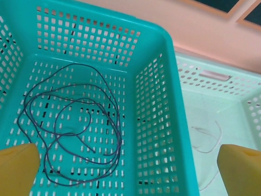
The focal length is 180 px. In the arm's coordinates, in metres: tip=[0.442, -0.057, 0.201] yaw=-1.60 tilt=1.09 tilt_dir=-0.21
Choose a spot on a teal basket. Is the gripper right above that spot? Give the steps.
Teal basket: at (154, 113)
Spot straight below the gripper: (82, 187)
Error right in the picture ≈ 0.085 m
Error up in the picture ≈ 0.093 m
Picture right, in the arm's axes = (cos(yaw), sin(yaw)) = (cos(-1.60), sin(-1.60)) = (-0.029, -1.000)
Picture up, in the arm's axes = (-sin(yaw), cos(yaw)) = (1.000, -0.029)
Move = error right * picture right + error up * picture up = 0.085 * (-0.029, -1.000) + 0.093 * (1.000, -0.029) = (0.091, -0.088) m
Target = tip + move = (0.442, -0.057) + (0.091, -0.088) = (0.533, -0.145) m
Distance to move = sqrt(0.091^2 + (-0.088)^2) = 0.127 m
Lined up (within 0.02 m)? 0.127 >= 0.02, so no
